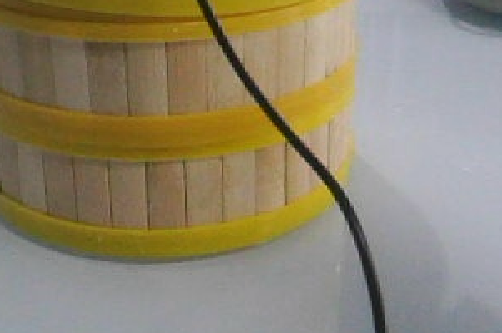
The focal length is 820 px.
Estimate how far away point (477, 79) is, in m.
0.616
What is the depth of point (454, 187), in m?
0.471
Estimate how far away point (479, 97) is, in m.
0.584
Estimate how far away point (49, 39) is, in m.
0.364
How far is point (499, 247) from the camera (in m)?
0.415
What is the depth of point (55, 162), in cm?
39.2
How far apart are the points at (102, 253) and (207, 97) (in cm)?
9.8
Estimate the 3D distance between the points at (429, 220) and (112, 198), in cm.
17.1
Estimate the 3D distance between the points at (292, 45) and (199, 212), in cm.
9.1
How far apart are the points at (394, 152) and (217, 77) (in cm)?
18.3
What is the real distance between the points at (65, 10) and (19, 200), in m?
0.112
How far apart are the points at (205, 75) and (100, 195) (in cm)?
7.8
